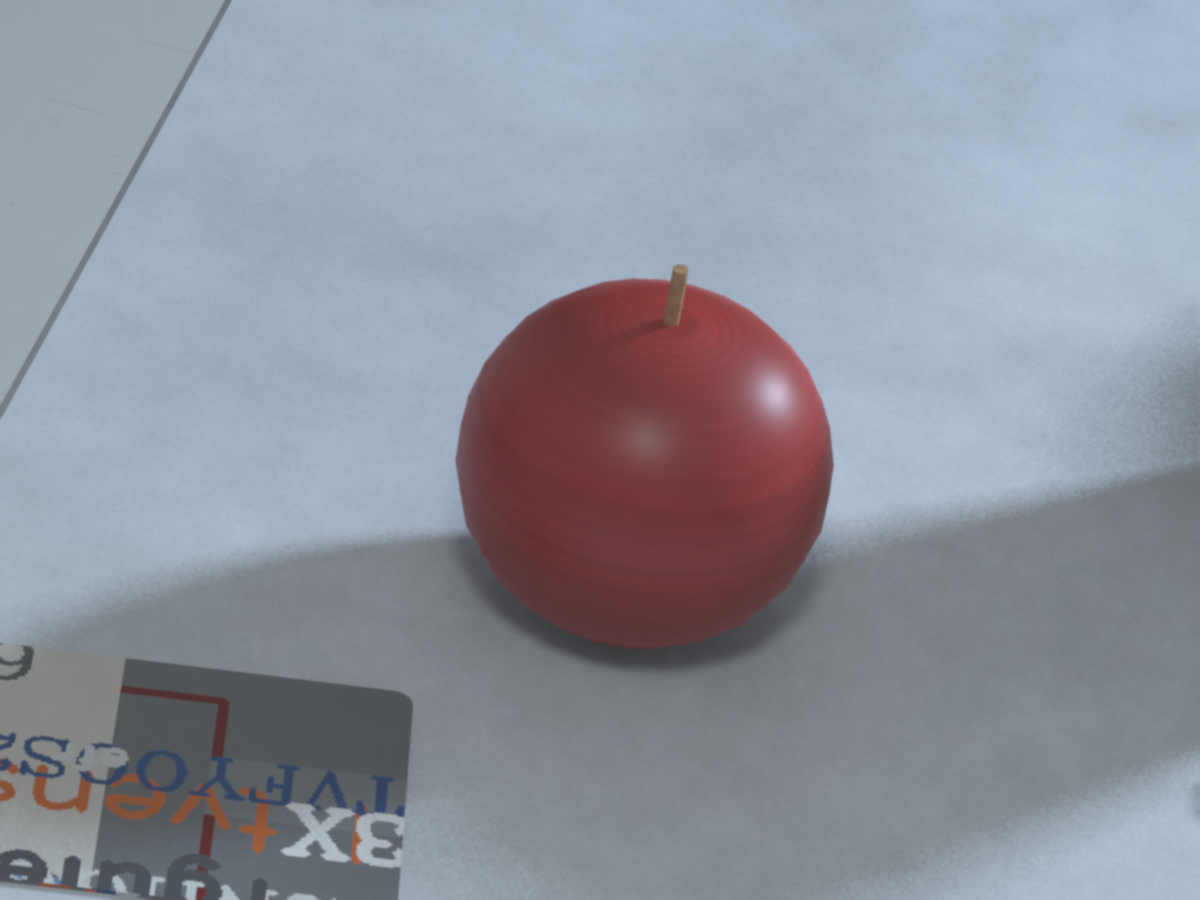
How far off is pixel (x=775, y=578) from whoever took this picture?
Answer:
about 0.725 m
Which object lies further away from the lens, pixel (x=661, y=327) or pixel (x=480, y=17)?
Answer:
pixel (x=480, y=17)
Which of pixel (x=472, y=74) or pixel (x=956, y=690) is the shorter distance from the camera?
Answer:
pixel (x=956, y=690)
What's the range from the camera to pixel (x=89, y=821)?
Answer:
about 0.691 m
